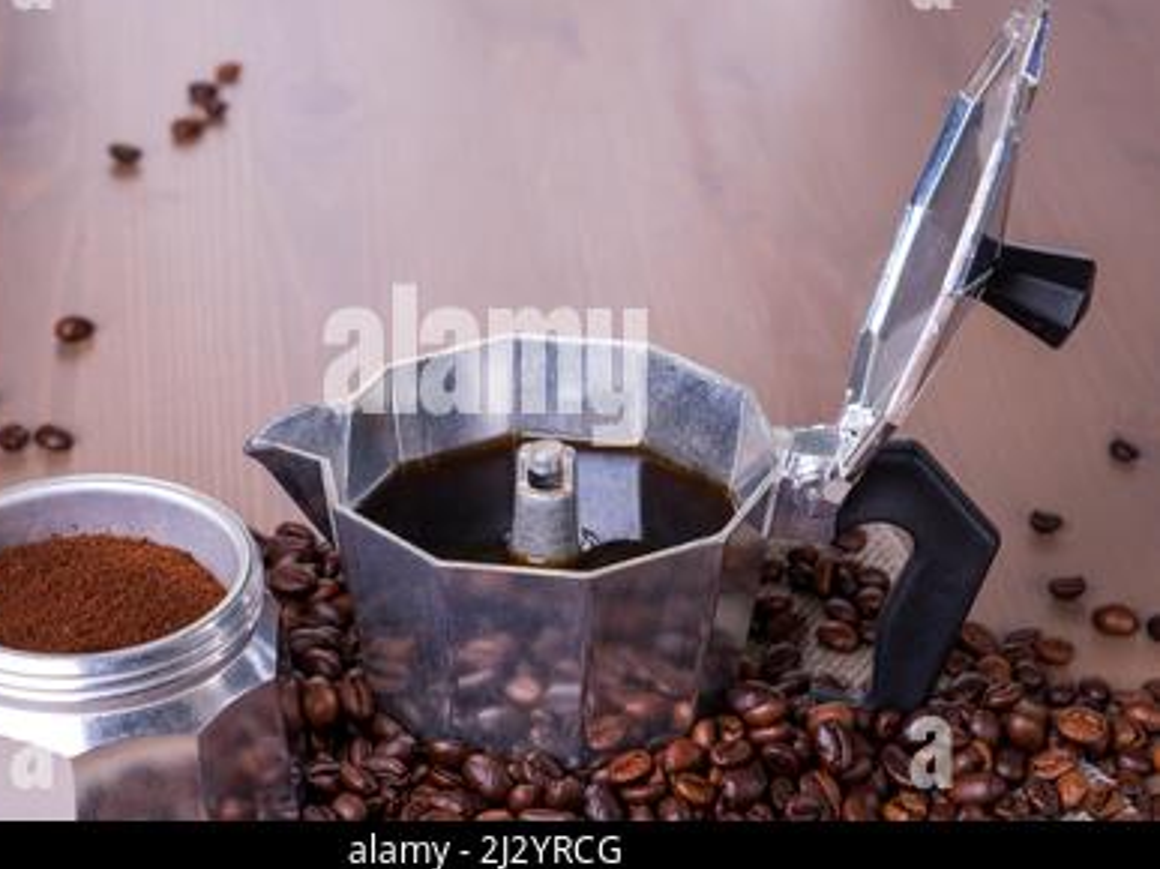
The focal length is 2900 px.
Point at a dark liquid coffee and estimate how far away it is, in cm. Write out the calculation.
Pixel: (603, 486)
Opposite edges: (358, 504), (732, 504)
Apparent size = 732 − 358 = 374 px
True size ≈ 8.1 cm
Depth = focal length × true size ÷ apparent size = 2900 × 8.1 ÷ 374 = 62.8 cm
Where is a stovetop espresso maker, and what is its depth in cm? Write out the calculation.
Pixel: (606, 474)
Opposite edges: (367, 642), (1086, 259)
Apparent size = √((1086 − 367)² + (642 − 259)²) = 815 px
True size ≈ 17.0 cm
Depth = focal length × true size ÷ apparent size = 2900 × 17.0 ÷ 815 = 60.5 cm
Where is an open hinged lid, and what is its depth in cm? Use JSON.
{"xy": [963, 244], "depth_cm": 55.4}
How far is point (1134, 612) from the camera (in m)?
0.679
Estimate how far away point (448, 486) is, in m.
0.635
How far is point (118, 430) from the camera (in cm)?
75.3
